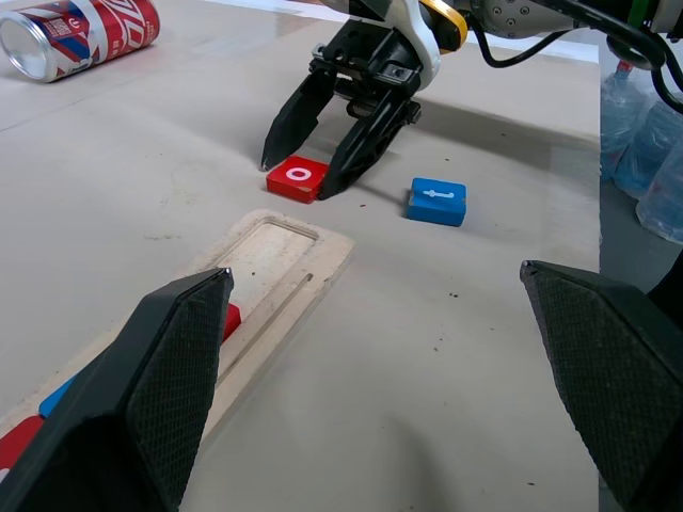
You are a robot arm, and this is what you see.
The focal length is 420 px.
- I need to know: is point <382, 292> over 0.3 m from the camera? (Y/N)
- N
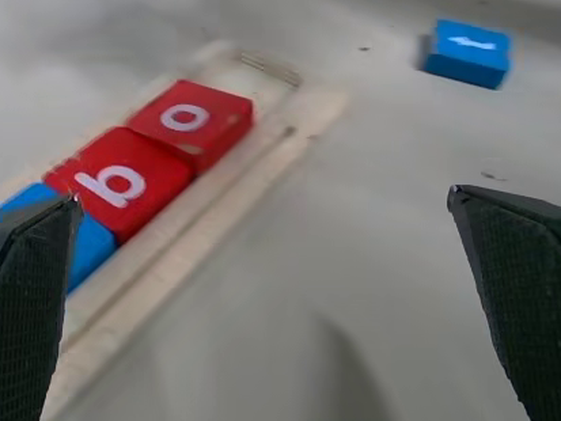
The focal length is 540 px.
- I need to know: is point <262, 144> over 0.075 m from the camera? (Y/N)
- Y
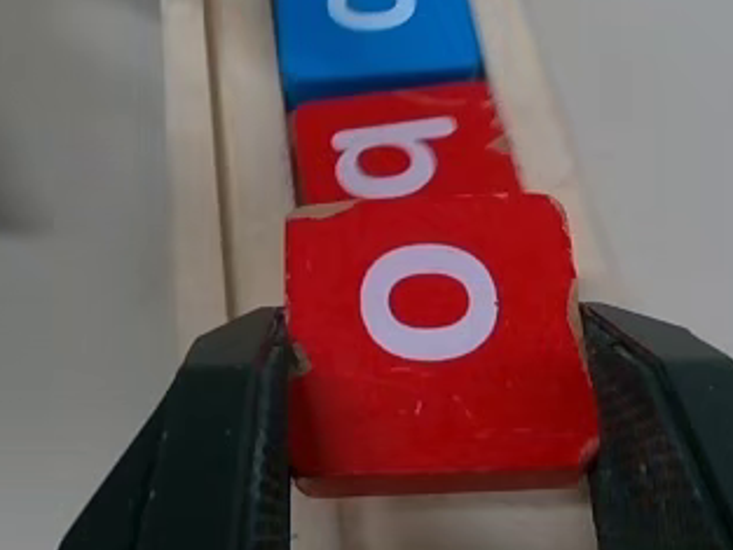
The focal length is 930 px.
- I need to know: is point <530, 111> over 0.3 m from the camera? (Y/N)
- N
